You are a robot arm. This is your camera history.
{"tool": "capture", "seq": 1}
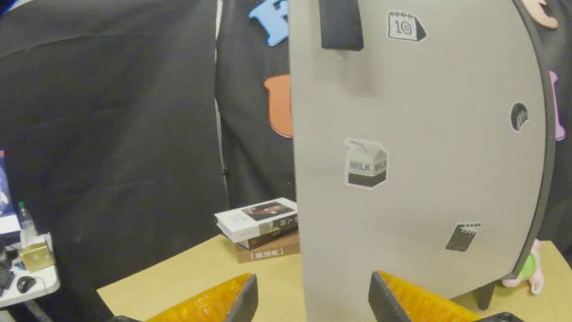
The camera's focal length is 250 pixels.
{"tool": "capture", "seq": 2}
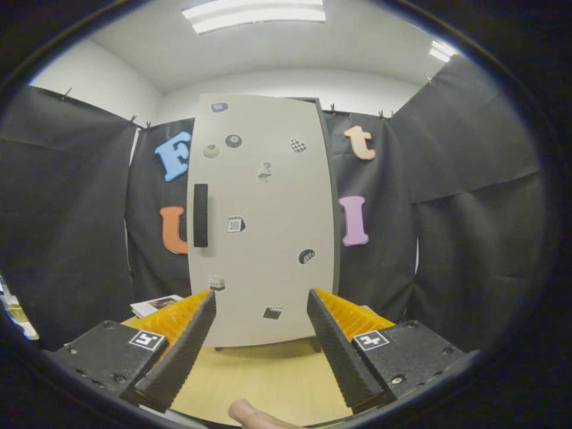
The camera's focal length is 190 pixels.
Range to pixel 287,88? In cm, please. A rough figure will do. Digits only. 155
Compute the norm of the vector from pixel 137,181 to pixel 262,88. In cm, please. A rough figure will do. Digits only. 160
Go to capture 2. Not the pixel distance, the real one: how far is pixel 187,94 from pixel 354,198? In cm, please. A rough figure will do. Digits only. 228
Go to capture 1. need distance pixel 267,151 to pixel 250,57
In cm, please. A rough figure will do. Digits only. 51
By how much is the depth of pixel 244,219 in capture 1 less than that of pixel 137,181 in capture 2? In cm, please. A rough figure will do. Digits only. 32
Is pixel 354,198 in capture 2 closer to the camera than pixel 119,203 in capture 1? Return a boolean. false
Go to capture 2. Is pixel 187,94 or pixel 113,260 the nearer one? pixel 113,260
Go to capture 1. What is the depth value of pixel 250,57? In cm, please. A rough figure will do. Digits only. 104
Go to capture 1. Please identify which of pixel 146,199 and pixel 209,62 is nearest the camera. pixel 146,199
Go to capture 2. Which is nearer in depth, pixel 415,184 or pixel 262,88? pixel 415,184
